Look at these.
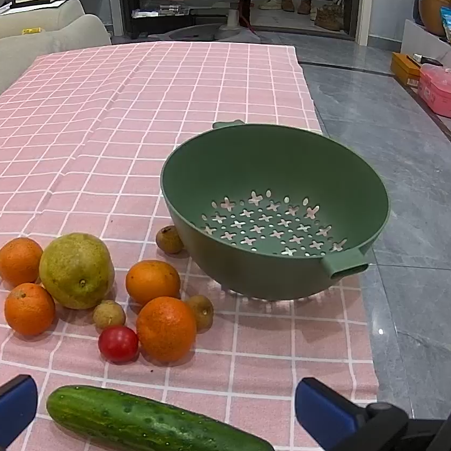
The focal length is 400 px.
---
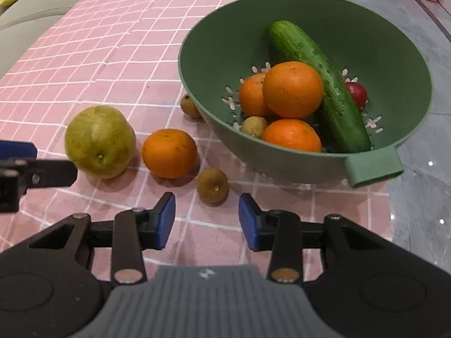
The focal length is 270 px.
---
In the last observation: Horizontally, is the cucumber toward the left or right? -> right
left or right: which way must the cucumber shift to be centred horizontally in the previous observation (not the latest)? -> right
